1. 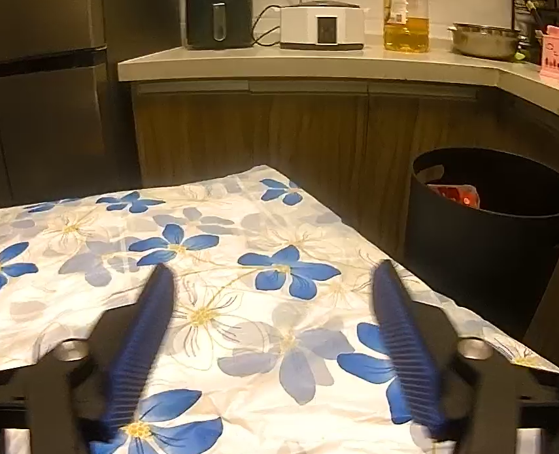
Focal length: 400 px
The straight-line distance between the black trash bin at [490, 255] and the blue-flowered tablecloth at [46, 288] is 45.1 centimeters.
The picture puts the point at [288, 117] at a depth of 97.5 centimeters.
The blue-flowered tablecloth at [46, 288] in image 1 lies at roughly 35.3 centimeters from the camera.
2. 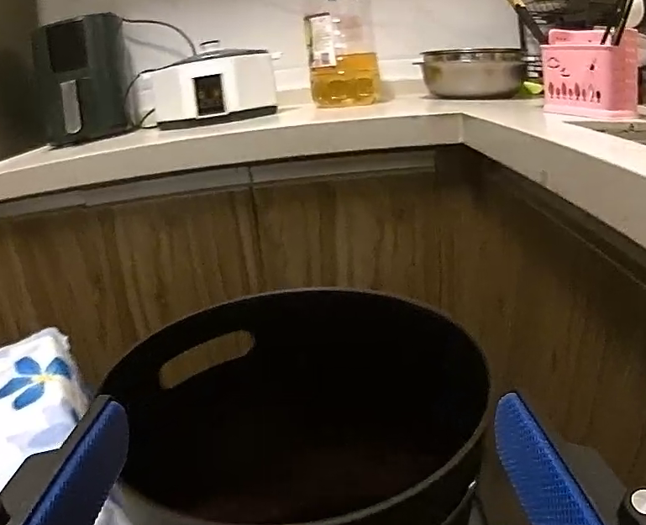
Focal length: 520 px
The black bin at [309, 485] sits 40.0 centimeters from the camera.
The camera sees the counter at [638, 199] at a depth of 29.0 centimeters.
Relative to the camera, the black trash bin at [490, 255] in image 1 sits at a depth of 38.0 centimeters.
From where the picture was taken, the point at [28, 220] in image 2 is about 80.5 centimeters away.
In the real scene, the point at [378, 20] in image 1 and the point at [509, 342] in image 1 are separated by 132.6 centimeters, point to point.
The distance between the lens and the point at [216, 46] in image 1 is 113.5 centimeters.
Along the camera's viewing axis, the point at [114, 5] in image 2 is 116.2 centimeters out.
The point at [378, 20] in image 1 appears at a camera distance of 131.0 centimeters.
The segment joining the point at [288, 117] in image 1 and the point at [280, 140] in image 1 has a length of 6.3 centimeters.
